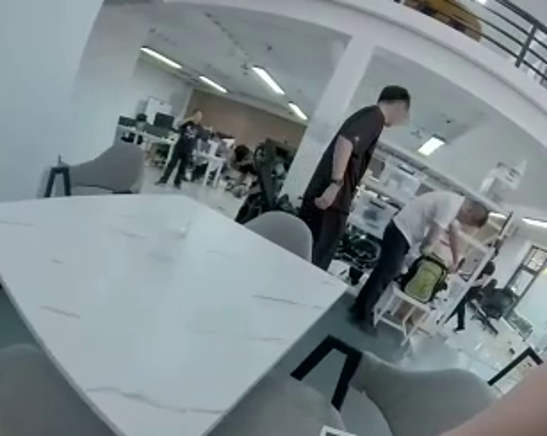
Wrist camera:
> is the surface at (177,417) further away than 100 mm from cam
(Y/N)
Y
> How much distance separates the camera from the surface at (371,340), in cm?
Looks like 187.8 cm.
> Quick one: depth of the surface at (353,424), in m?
1.021 m from the camera.
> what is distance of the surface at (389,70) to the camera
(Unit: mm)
2636 mm from the camera.
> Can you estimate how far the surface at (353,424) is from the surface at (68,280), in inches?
Best guess: 52.8 in.
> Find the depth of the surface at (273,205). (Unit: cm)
The camera is 230.0 cm from the surface at (273,205).
